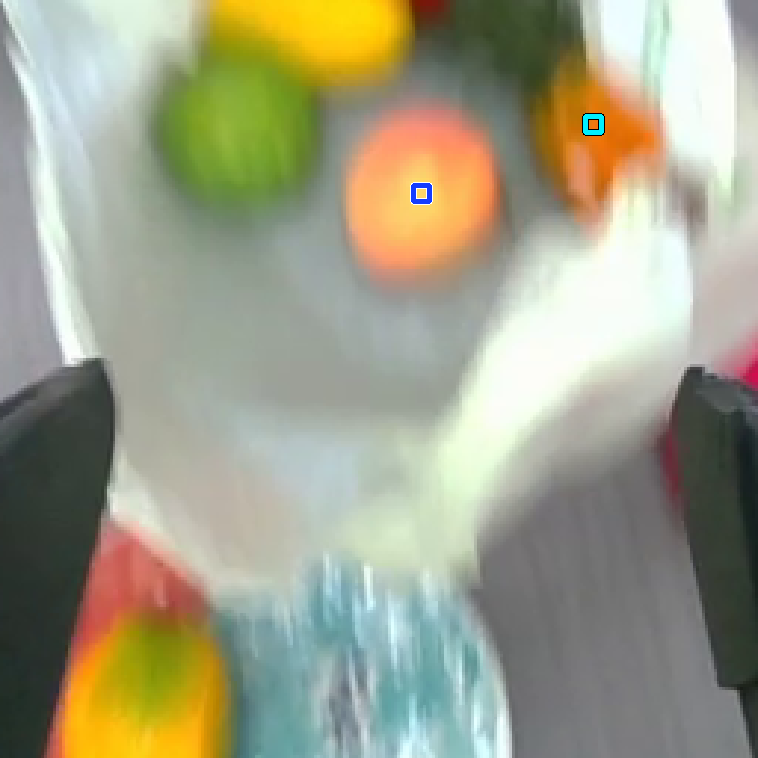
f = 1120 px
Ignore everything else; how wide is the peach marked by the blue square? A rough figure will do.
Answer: Just about 7 centimeters.
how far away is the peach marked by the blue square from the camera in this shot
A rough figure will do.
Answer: About 49 centimeters from the camera.
